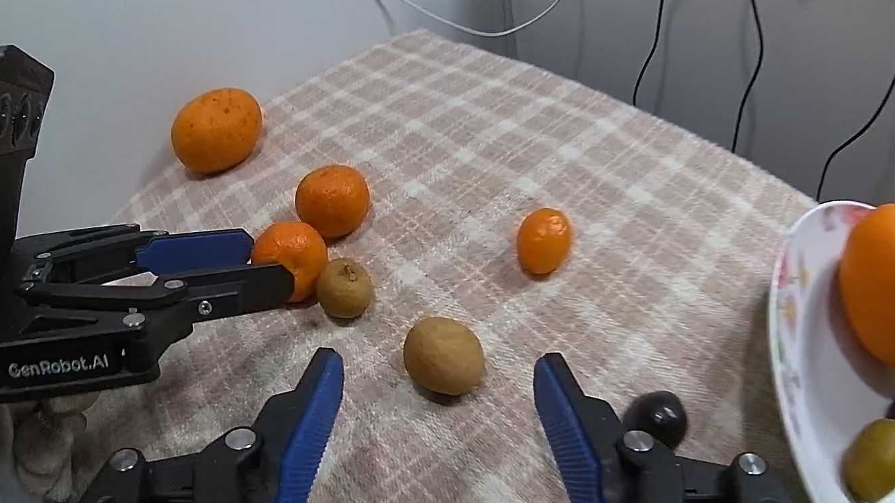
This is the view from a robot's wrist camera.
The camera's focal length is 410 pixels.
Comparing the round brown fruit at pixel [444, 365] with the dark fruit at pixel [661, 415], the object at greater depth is the round brown fruit.
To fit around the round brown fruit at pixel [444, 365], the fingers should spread 2.9cm.
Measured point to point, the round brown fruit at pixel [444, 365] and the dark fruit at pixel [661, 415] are 7.5cm apart.
